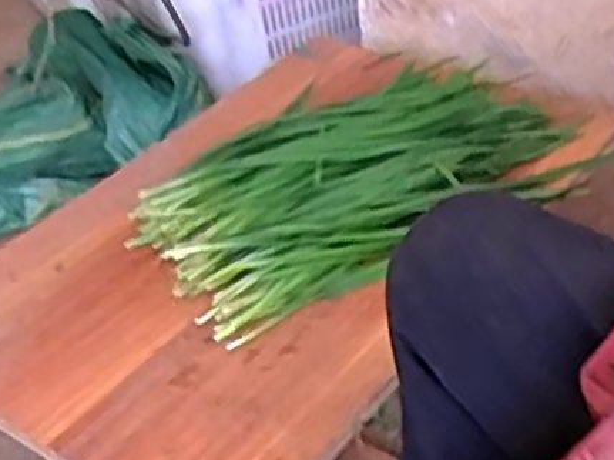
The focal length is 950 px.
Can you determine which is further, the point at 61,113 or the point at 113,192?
the point at 61,113

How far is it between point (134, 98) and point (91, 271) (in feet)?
1.54

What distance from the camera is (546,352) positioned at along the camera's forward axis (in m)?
0.49

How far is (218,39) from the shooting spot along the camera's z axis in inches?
46.24

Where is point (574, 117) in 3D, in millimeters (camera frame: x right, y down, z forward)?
(249, -105, 865)

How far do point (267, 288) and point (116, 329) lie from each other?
0.406 feet

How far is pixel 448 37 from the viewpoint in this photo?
1066 millimetres

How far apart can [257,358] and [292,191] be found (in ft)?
0.46

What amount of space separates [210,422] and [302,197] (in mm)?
194

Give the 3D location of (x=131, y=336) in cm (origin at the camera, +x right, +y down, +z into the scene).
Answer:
(-12.9, 8.1, 72.9)

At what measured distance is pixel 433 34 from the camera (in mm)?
1072

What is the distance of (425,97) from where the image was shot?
84.0cm

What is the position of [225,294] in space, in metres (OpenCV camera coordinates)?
(-0.058, 0.048, 0.709)

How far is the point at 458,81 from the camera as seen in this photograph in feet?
2.89

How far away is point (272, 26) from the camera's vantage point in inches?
48.59

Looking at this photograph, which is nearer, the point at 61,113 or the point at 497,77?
the point at 497,77

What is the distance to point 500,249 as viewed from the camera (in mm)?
507

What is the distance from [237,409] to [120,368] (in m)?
0.10

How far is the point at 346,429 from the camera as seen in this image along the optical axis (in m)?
0.63

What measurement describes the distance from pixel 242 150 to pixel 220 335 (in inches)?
6.75
